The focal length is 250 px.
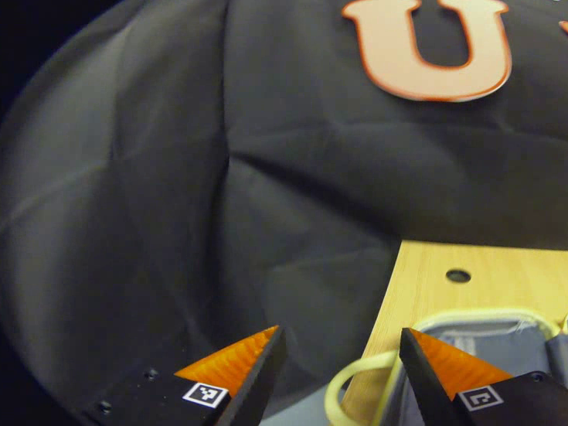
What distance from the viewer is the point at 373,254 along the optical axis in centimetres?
51.4

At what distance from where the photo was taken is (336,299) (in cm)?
56.7

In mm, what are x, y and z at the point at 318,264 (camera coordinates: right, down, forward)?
(77, 138, 563)

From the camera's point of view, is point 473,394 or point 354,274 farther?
point 354,274

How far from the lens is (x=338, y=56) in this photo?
41.8cm

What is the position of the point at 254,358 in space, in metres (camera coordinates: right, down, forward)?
(-0.020, 0.081, 0.104)

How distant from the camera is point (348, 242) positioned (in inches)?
21.72

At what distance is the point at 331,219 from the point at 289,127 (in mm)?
255

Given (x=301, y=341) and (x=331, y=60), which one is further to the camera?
(x=301, y=341)

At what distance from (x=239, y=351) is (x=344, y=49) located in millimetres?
571

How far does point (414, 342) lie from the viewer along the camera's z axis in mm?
105

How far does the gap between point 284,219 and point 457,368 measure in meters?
0.515

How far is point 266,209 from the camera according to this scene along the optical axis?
22.89 inches

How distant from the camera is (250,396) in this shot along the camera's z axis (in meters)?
0.074

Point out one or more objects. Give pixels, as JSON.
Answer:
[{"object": "open yellow-rimmed grey-lined suitcase", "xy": [517, 352]}]

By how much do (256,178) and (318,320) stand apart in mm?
444

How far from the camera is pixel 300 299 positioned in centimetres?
60.2

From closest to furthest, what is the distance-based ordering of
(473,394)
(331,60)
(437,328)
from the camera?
1. (473,394)
2. (437,328)
3. (331,60)
